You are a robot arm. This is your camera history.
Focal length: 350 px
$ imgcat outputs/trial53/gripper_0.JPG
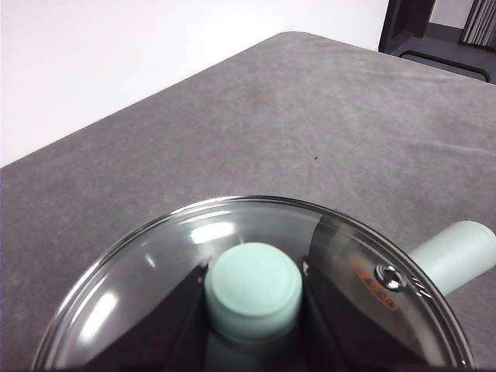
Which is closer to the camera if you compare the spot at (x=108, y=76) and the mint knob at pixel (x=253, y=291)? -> The mint knob at pixel (x=253, y=291).
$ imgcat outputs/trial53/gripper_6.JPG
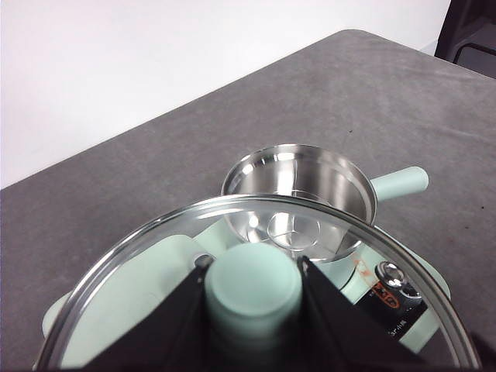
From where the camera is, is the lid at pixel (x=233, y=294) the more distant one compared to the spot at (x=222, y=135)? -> No.
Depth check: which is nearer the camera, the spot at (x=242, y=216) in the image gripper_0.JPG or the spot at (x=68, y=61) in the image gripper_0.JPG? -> The spot at (x=242, y=216) in the image gripper_0.JPG.
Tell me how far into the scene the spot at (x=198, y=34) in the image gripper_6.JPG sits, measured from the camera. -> 25.7 in.
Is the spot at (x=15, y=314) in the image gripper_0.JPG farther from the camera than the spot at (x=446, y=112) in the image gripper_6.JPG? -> No.
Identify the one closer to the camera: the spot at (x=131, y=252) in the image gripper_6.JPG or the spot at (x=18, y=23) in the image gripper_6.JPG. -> The spot at (x=131, y=252) in the image gripper_6.JPG.
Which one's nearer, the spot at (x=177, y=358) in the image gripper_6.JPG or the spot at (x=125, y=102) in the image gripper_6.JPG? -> The spot at (x=177, y=358) in the image gripper_6.JPG.
